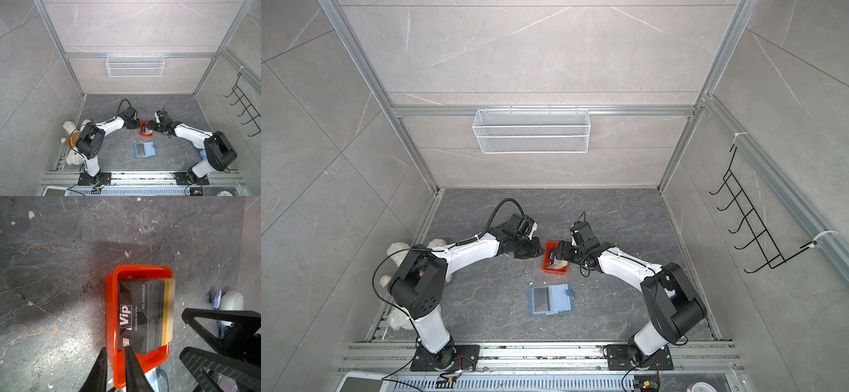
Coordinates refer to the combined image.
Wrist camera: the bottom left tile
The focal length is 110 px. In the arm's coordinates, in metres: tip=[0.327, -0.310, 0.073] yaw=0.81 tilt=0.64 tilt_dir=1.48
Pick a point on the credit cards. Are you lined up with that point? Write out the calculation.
Credit cards: pixel (137, 316)
Spot straight below the gripper: (92, 328)
Error right in the picture: about 0.044 m
Error up in the picture: about 0.017 m
Picture right, in the arm's axes = (cos(yaw), sin(yaw)) = (cos(0.81), sin(0.81)) = (0.689, 0.724)
Picture up, in the arm's axes = (-sin(yaw), cos(yaw)) = (-0.724, 0.689)
Move = error right * picture right + error up * picture up = 0.044 * (0.689, 0.724) + 0.017 * (-0.724, 0.689) = (0.018, 0.044) m
Target = tip + move = (0.327, -0.310) + (0.018, 0.044) = (0.345, -0.266) m
Distance to move = sqrt(0.018^2 + 0.044^2) = 0.048 m
Lined up (within 0.02 m)? 0.048 >= 0.02, so no
